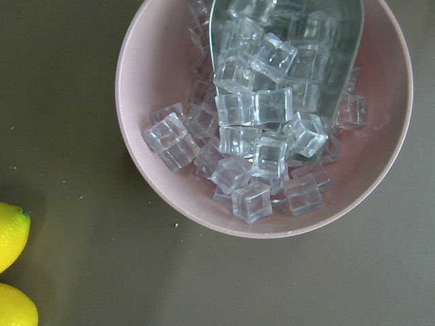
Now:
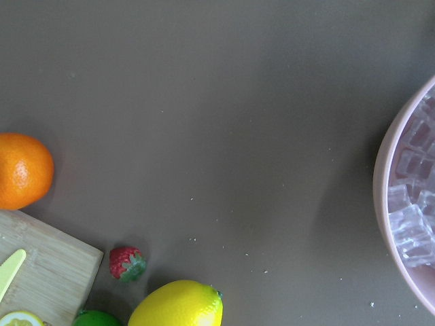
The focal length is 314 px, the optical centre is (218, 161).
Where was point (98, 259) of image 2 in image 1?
out of view
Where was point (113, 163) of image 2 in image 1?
out of view
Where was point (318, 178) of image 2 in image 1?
hidden
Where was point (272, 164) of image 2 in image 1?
[87, 94]
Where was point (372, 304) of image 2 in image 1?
[176, 225]
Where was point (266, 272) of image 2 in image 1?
[81, 197]
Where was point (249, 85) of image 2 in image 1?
[67, 20]
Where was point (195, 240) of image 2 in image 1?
[15, 167]
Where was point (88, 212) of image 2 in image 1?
out of view
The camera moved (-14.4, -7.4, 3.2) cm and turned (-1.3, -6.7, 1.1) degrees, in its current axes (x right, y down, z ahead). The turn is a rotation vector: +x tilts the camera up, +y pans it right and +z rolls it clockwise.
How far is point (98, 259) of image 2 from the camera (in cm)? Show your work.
In image 1: out of view, so can't triangulate
Estimated depth ≈ 31.0 cm
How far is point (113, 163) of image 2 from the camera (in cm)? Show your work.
In image 1: out of view, so can't triangulate
Estimated depth ≈ 31.5 cm
